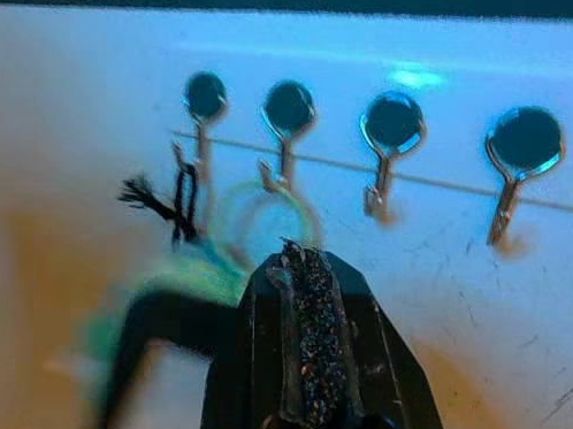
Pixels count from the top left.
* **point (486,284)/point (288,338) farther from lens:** point (486,284)
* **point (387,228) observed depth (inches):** 7
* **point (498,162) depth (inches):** 6
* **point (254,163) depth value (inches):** 8
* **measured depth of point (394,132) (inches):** 7
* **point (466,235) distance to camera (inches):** 6
